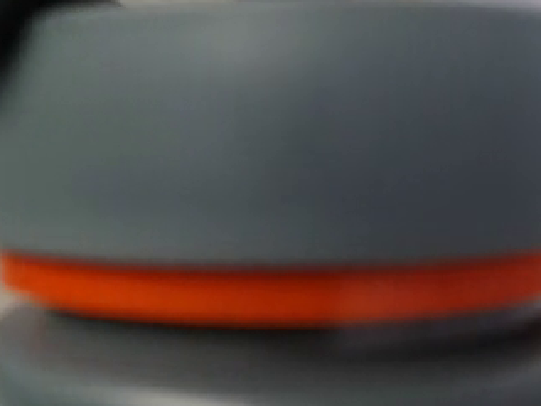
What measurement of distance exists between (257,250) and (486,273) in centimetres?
1.6

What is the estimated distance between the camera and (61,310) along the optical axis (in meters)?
0.062

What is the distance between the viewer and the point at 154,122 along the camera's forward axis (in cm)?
5.0

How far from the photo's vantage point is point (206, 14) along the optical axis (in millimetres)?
48

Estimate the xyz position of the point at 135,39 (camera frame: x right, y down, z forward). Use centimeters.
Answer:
(-0.8, -0.9, 4.9)

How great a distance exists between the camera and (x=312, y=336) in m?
0.053

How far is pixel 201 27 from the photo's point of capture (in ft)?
0.157

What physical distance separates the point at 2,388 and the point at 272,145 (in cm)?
2.5

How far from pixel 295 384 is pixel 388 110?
0.66 inches

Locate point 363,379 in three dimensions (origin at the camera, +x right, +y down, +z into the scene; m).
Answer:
(0.006, 0.011, 0.051)

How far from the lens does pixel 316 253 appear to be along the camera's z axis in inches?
2.01

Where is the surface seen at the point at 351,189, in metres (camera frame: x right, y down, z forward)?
(0.005, -0.001, 0.050)

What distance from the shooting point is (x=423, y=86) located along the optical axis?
0.049 meters

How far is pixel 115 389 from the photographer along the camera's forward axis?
5.1 cm

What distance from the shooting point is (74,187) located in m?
0.053
